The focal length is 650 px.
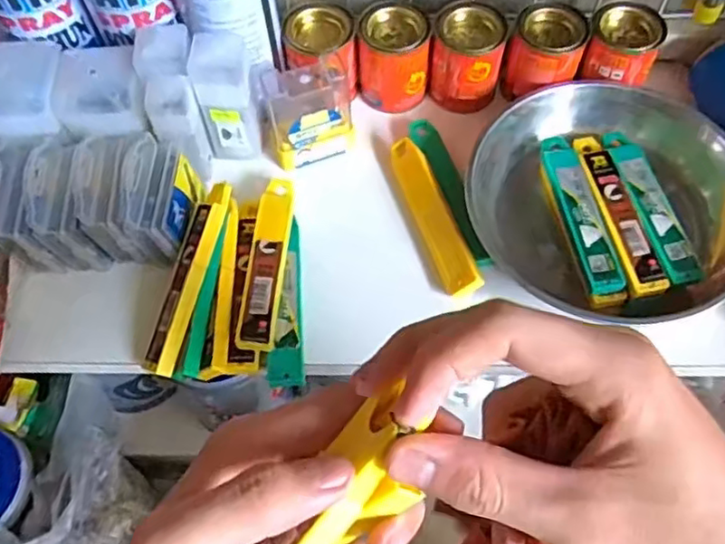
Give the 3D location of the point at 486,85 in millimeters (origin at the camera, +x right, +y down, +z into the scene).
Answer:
(99, -148, 512)

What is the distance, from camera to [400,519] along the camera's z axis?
0.699 feet

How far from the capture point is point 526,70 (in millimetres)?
498

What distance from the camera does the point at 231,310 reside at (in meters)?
0.437

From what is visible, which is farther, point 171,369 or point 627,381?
point 171,369

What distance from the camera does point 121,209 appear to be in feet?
1.399

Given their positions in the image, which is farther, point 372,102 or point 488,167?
point 372,102

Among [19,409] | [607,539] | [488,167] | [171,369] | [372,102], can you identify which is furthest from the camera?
[19,409]

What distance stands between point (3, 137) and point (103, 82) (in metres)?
0.075

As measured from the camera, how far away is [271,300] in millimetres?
435

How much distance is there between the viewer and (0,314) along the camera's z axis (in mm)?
433

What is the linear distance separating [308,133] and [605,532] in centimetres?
36.3

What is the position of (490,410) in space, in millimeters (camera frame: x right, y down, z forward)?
(46, 50, 235)

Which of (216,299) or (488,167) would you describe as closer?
(216,299)

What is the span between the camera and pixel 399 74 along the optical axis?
0.500 meters

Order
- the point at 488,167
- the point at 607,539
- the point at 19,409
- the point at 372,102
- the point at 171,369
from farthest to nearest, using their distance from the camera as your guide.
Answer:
the point at 19,409, the point at 372,102, the point at 488,167, the point at 171,369, the point at 607,539

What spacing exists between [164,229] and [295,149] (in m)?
0.120

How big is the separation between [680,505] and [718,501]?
12 mm

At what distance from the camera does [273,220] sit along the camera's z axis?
463mm

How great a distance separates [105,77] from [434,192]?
9.52 inches

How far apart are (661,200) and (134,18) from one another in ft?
1.272

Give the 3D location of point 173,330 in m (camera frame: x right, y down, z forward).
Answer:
(-0.122, 0.038, 0.422)

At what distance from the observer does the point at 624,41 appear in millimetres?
494
